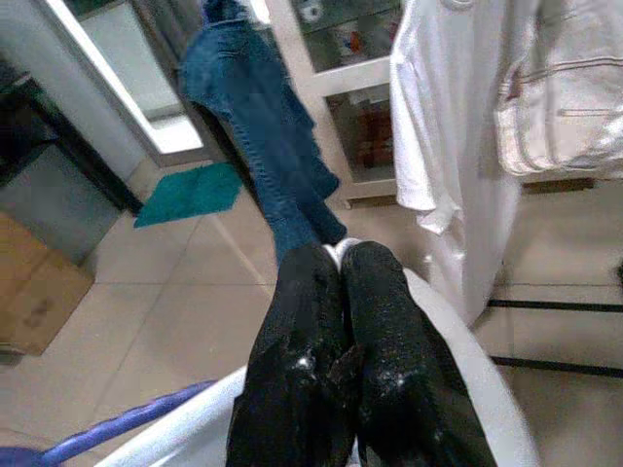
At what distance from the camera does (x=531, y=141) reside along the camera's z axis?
0.506 meters

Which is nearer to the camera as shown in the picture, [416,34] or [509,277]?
[416,34]

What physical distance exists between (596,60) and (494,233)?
285 mm

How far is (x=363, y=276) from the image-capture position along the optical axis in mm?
76

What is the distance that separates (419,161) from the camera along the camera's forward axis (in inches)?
15.03

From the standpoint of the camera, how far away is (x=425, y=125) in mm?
372

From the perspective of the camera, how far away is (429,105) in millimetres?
364

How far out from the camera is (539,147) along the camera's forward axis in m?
0.509

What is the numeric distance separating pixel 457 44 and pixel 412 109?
8.8 centimetres

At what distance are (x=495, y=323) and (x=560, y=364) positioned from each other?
0.142 metres

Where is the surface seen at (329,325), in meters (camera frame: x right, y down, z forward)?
(0.003, 0.016, 0.065)

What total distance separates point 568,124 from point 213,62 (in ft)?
1.492

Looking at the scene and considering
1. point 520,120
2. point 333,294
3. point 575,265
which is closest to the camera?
point 333,294

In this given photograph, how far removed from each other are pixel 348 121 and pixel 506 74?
681 mm

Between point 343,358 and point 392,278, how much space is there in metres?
0.021

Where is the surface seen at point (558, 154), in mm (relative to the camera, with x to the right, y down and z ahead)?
(324, -98, 510)

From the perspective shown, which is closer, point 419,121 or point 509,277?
point 419,121

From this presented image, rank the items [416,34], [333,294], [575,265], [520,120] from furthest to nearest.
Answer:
[575,265] → [520,120] → [416,34] → [333,294]

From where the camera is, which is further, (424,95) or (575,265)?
(575,265)

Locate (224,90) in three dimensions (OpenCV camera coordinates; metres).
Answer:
(-0.090, -0.141, 0.397)

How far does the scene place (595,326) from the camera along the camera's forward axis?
81.9 centimetres

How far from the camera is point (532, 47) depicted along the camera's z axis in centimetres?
45.2

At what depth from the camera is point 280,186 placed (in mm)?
446
